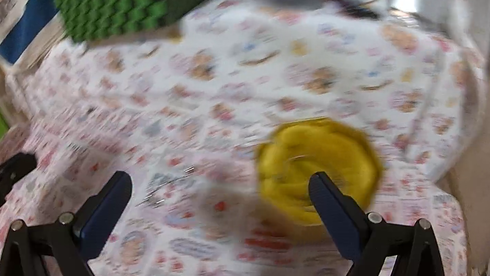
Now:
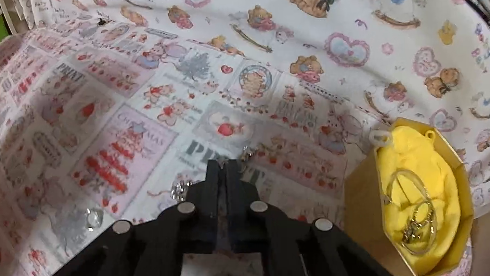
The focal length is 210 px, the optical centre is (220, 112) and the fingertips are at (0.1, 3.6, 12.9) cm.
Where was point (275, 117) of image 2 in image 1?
[203, 147]
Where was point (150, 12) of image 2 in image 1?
[121, 99]
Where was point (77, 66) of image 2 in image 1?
[81, 143]
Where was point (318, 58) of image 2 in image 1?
[224, 102]
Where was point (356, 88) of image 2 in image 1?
[258, 113]
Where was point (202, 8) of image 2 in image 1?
[149, 92]
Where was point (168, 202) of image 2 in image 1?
[145, 207]
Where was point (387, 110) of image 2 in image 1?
[290, 119]
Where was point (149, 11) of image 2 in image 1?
[120, 99]
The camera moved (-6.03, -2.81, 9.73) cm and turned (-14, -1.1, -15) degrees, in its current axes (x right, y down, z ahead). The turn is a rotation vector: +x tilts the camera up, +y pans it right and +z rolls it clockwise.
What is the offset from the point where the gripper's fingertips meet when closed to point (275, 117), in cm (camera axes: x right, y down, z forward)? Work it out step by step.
In image 1: (203, 147)
Lens distortion: small
With the camera's turn undone = (203, 147) rotated by (14, 1.1, 15) degrees = (205, 91)
Disparity in x = 205 − 275 = -70 px
Pixels from centre = 205 − 220 = -15 px
Depth = (focal length × move right − pixels from centre × move ahead) / disparity = (210 × (-6.03) − (-15) × 9.73) / (-70) = (-1266.3 − (-145.95)) / (-70) = -1120.35 / (-70) = 16.0 cm
Right of the camera = (x − centre x) × depth / focal length = (275 − 220) × 16.0 / 210 = 4.2 cm
Down from the camera = (y − centre y) × depth / focal length = (117 − 112) × 16.0 / 210 = 0.4 cm
From the fingertips = (right, down, depth) − fingertips = (4.2, 0.4, 16.0) − (0.1, 3.6, 12.9) = (4.1, -3.2, 3.1) cm
Between the fingers? no
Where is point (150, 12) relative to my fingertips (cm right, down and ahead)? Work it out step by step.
In image 1: (121, 99)
Lens distortion: too large to triangulate
Depth ≈ 20.3 cm
Right of the camera ≈ -7.8 cm
Down from the camera ≈ -11.0 cm
From the fingertips = (right, down, depth) − fingertips = (-7.8, -11.0, 20.3) − (0.1, 3.6, 12.9) = (-7.9, -14.6, 7.4) cm
Between the fingers? no
